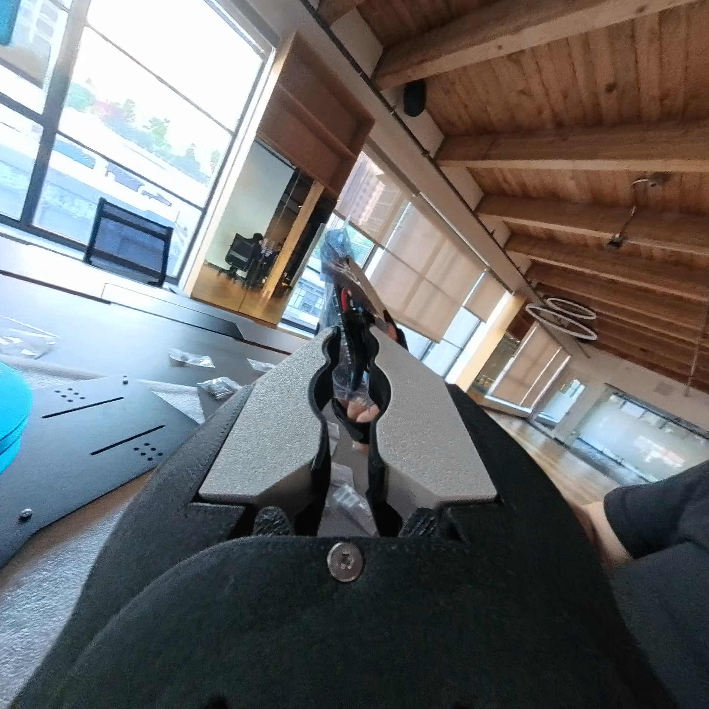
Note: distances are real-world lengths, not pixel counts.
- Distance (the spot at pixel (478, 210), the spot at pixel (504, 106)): 180 cm
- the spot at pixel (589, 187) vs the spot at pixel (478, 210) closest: the spot at pixel (589, 187)
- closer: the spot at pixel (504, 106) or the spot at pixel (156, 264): the spot at pixel (156, 264)
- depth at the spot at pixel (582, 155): 260 cm
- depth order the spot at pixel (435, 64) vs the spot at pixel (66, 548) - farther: the spot at pixel (435, 64)
